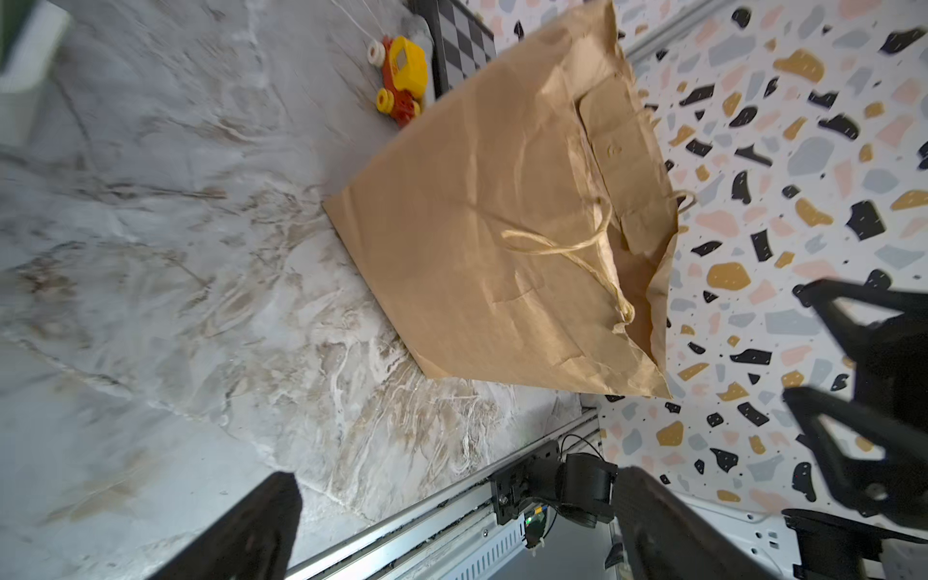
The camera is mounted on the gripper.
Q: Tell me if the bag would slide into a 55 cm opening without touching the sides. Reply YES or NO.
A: YES.
